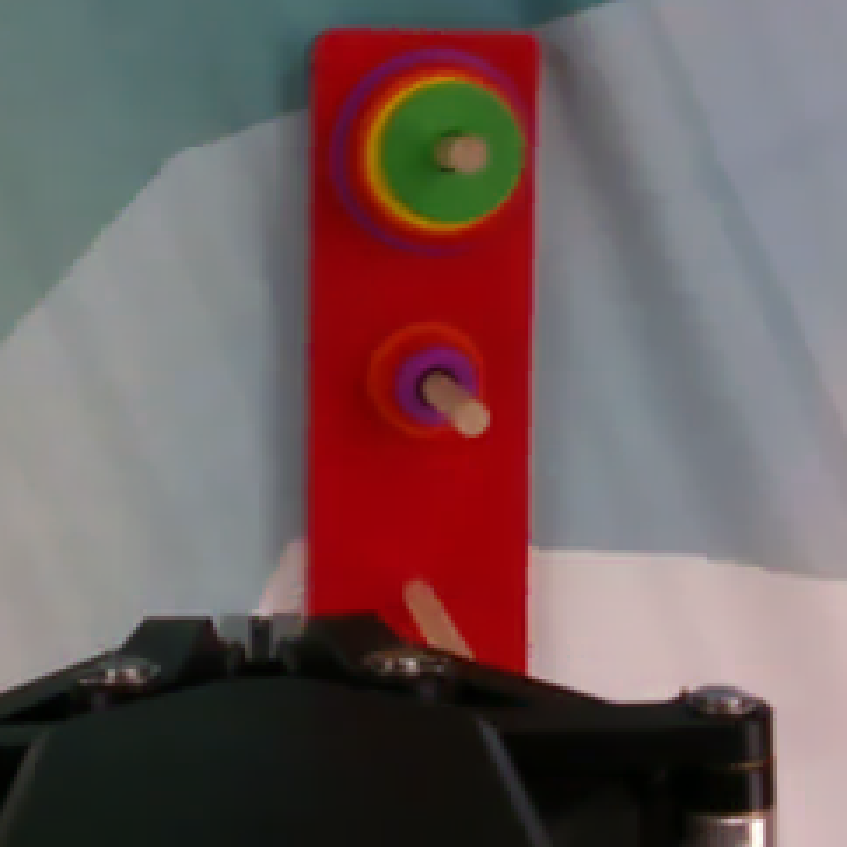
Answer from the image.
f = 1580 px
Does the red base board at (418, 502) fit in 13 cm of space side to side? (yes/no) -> yes
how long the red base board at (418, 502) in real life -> 0.144 m
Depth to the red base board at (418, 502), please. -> 0.416 m
